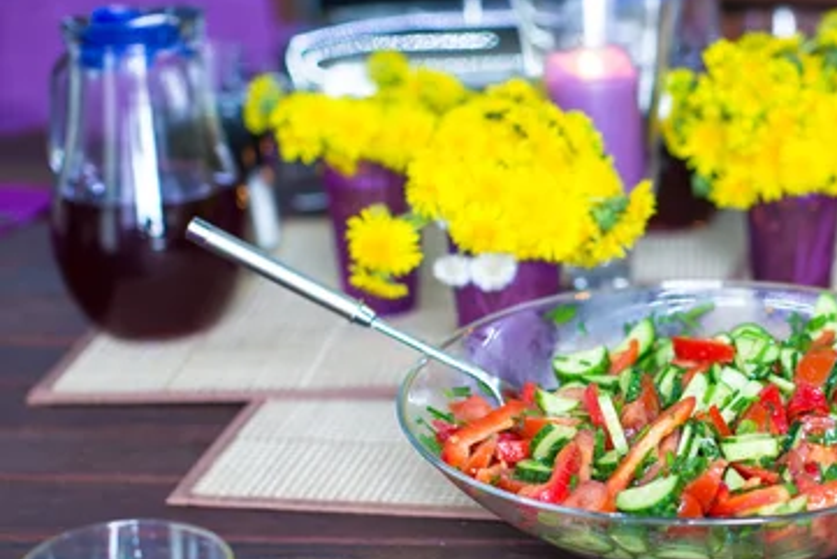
how big is the glass pitcher lengthwise
Reply in plain English.

At full length, the glass pitcher measures close to 0.19 m.

